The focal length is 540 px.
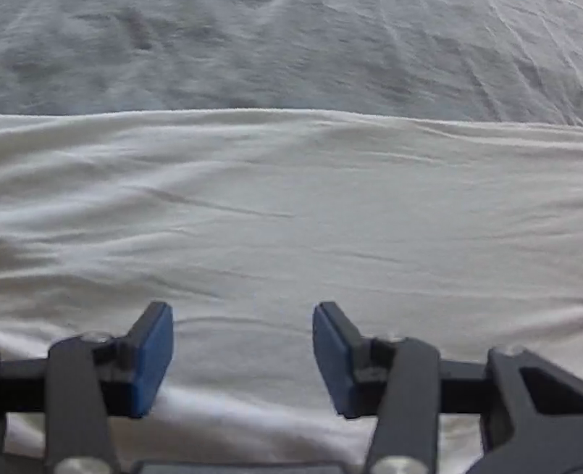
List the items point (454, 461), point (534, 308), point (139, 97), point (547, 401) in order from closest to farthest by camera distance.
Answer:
point (547, 401) < point (454, 461) < point (534, 308) < point (139, 97)

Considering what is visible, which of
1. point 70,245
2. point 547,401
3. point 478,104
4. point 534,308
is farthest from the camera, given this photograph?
point 478,104

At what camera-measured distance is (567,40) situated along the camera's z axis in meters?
0.421

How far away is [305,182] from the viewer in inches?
9.01

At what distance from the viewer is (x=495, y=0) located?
0.439 metres

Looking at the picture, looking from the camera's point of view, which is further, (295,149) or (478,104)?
(478,104)

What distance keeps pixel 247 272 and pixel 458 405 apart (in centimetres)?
11.3

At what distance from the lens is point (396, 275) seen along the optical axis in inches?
8.34

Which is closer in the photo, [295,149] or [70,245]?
[70,245]

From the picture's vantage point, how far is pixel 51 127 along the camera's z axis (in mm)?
211

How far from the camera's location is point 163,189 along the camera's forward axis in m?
0.208

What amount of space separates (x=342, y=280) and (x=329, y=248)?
15mm

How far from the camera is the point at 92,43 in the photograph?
28.0 cm

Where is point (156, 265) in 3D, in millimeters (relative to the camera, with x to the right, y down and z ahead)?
(-48, 11, 188)

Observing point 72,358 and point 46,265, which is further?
point 46,265

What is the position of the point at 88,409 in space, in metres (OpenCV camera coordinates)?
(-0.029, 0.026, 0.074)

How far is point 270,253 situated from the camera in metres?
0.204

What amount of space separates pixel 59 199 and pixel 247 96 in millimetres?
119

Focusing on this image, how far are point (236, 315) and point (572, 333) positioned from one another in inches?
5.64

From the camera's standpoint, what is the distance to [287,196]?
0.729ft

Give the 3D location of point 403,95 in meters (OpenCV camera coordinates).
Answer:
(0.067, -0.081, 0.305)

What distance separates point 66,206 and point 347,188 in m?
0.117

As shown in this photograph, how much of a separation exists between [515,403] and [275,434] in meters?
0.100
